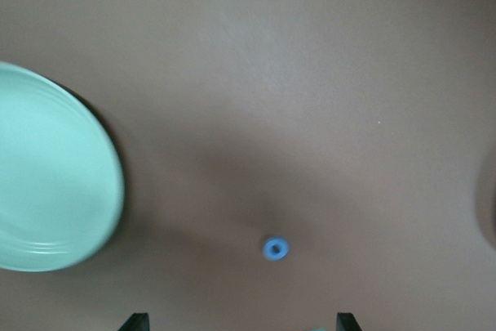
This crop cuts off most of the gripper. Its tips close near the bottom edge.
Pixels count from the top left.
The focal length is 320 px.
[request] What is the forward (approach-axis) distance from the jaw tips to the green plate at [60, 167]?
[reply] Around 16.3 centimetres to go.
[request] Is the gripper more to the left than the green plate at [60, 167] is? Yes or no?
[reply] No.
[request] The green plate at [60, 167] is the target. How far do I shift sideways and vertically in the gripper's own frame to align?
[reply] Shift 19.7 centimetres to the left and 8.1 centimetres up.
